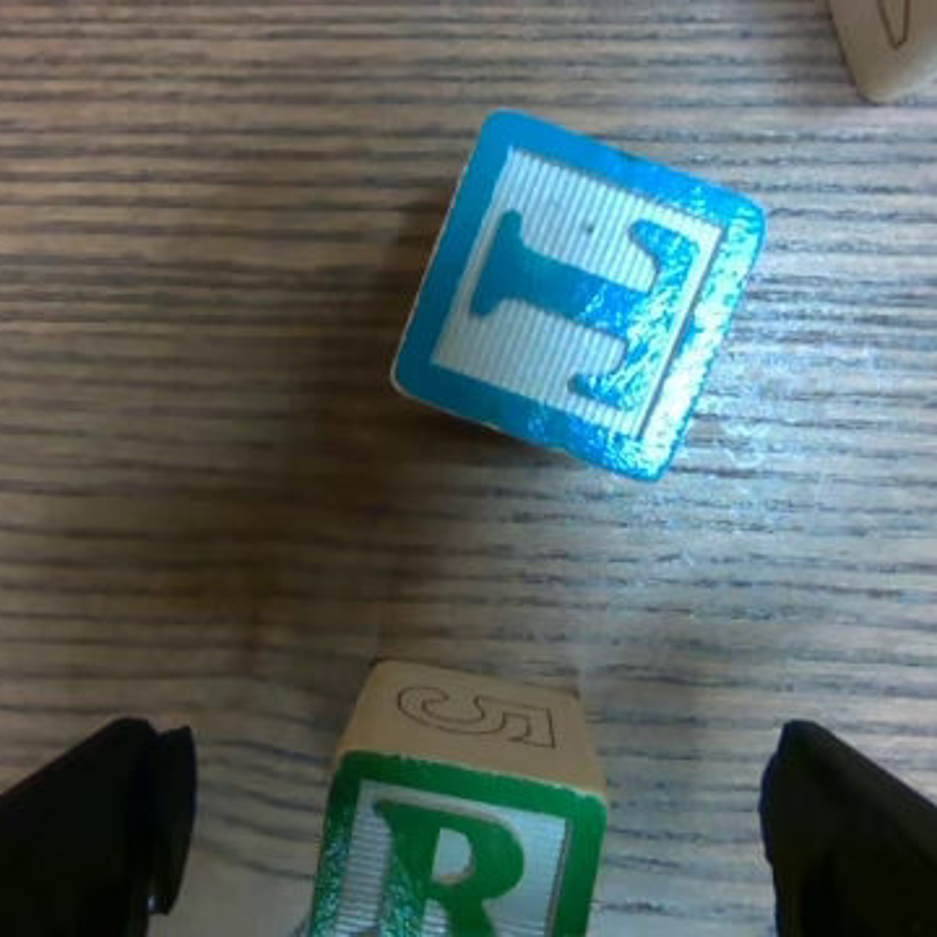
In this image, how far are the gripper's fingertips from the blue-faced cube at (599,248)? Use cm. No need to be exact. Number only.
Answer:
6
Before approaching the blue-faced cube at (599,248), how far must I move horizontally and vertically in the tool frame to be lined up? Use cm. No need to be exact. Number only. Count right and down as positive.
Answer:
[2, -5]
